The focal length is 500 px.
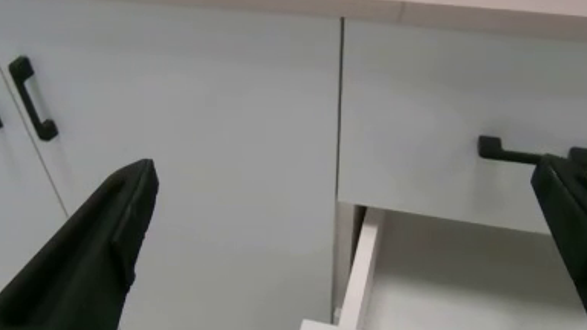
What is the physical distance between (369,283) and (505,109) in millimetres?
248

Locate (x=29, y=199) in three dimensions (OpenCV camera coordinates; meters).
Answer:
(-0.361, 0.048, 0.699)

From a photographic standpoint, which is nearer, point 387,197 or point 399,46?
point 399,46

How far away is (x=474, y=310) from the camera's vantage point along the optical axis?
62.8cm

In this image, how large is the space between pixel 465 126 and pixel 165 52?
29.3cm

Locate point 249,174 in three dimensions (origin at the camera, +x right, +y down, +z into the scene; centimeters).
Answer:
(-4.8, 1.2, 56.1)

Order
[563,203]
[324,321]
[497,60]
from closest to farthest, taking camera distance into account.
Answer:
[563,203] < [497,60] < [324,321]

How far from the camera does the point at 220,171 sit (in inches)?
22.49

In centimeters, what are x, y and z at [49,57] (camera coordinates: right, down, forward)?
(-25.4, -11.1, 54.5)

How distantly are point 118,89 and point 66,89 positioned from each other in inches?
2.63

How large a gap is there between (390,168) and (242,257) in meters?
0.245

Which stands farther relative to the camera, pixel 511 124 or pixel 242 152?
pixel 242 152

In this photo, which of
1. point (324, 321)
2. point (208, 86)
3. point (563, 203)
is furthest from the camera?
point (324, 321)

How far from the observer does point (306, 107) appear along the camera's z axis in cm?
49.1

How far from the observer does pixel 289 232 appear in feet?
1.960

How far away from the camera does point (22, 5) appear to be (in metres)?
0.516

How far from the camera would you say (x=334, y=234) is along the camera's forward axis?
580 mm

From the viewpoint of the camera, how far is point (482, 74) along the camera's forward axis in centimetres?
42.6

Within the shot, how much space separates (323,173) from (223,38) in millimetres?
168

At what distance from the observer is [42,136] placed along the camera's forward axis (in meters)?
0.592

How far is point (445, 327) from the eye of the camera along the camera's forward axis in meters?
0.613

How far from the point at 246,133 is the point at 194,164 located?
8.3 centimetres
